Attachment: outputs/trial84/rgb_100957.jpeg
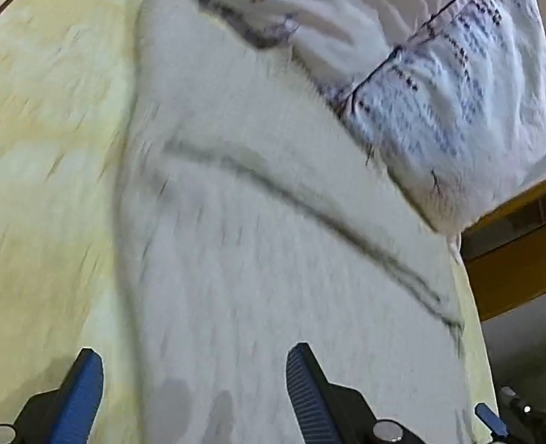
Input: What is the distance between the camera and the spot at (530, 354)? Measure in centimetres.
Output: 245.8 cm.
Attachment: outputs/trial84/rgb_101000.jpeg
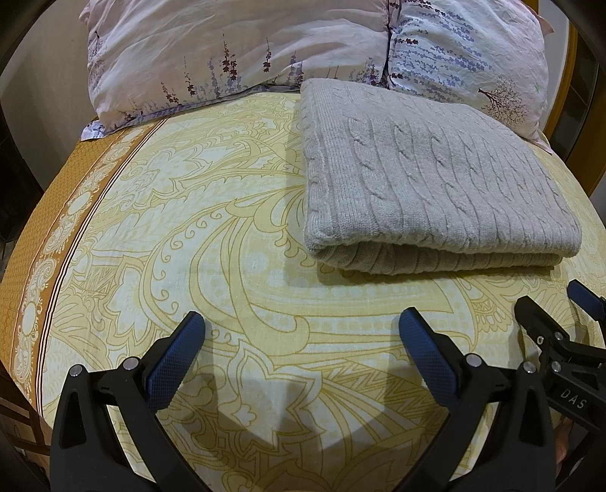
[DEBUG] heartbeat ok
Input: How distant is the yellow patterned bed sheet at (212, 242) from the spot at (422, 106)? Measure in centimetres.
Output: 19.8 cm.
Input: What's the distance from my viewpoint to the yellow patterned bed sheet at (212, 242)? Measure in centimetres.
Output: 13.5 cm.
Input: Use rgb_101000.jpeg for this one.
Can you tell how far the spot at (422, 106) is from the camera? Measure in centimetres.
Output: 15.5 cm.
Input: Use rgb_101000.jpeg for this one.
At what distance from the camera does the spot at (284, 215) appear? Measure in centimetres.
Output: 14.6 cm.
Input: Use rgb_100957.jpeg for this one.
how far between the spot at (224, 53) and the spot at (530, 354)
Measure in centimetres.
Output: 313.5 cm.
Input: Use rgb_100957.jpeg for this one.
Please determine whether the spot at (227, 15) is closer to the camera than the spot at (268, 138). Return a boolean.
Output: False
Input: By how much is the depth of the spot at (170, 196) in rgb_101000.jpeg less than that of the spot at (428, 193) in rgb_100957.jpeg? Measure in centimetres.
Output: 41.2 cm.
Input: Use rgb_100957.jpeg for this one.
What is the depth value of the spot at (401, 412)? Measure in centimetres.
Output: 27.0 cm.
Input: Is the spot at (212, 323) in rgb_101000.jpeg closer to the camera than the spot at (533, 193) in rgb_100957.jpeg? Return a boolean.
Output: True
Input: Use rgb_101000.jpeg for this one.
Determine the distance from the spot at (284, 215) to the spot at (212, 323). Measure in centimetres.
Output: 7.8 cm.
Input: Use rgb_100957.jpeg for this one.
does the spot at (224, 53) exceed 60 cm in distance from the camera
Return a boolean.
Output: False
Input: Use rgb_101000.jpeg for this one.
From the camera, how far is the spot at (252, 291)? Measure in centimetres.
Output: 11.6 cm.
